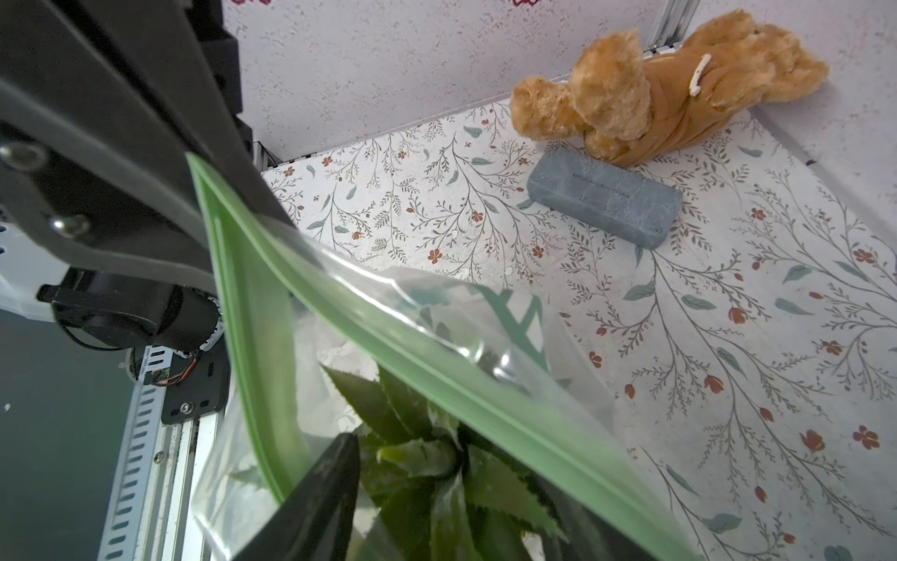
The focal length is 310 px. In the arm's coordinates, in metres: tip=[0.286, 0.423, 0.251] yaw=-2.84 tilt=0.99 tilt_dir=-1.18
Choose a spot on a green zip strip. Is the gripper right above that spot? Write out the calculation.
Green zip strip: at (577, 462)
Where the gripper would land: (479, 463)
Offset right in the image ≈ 0.033 m
Offset up in the image ≈ -0.003 m
Image right, in the arm's axes = (cos(yaw), sin(yaw)) = (cos(-2.84), sin(-2.84)) = (-0.955, -0.297)
Image up, in the arm's axes = (-sin(yaw), cos(yaw)) = (0.297, -0.955)
Move = offset right * image right + offset up * image up = 0.033 * (-0.955, -0.297) + (-0.003) * (0.297, -0.955) = (-0.032, -0.007) m
Target = tip + move = (0.286, 0.423) + (-0.032, -0.007) = (0.254, 0.416) m
Length of the move = sqrt((-0.032)^2 + (-0.007)^2) = 0.033 m
Lined up (within 0.02 m)? 0.033 >= 0.02, so no
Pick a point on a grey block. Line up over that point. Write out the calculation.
Grey block: at (599, 193)
Where the gripper would land: (479, 463)
Offset right in the image ≈ 0.155 m
Offset up in the image ≈ 0.255 m
Image right, in the arm's axes = (cos(yaw), sin(yaw)) = (cos(-2.84), sin(-2.84)) = (-0.955, -0.297)
Image up, in the arm's axes = (-sin(yaw), cos(yaw)) = (0.297, -0.955)
Move = offset right * image right + offset up * image up = 0.155 * (-0.955, -0.297) + 0.255 * (0.297, -0.955) = (-0.072, -0.290) m
Target = tip + move = (0.286, 0.423) + (-0.072, -0.290) = (0.214, 0.133) m
Length of the move = sqrt((-0.072)^2 + (-0.290)^2) = 0.299 m
Already lined up (within 0.02 m)? 0.299 >= 0.02, so no
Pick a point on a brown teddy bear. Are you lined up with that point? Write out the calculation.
Brown teddy bear: at (643, 108)
Where the gripper would land: (479, 463)
Offset right in the image ≈ 0.180 m
Offset up in the image ≈ 0.282 m
Image right, in the arm's axes = (cos(yaw), sin(yaw)) = (cos(-2.84), sin(-2.84)) = (-0.955, -0.297)
Image up, in the arm's axes = (-sin(yaw), cos(yaw)) = (0.297, -0.955)
Move = offset right * image right + offset up * image up = 0.180 * (-0.955, -0.297) + 0.282 * (0.297, -0.955) = (-0.088, -0.323) m
Target = tip + move = (0.286, 0.423) + (-0.088, -0.323) = (0.198, 0.100) m
Length of the move = sqrt((-0.088)^2 + (-0.323)^2) = 0.335 m
Lined up (within 0.02 m)? 0.335 >= 0.02, so no
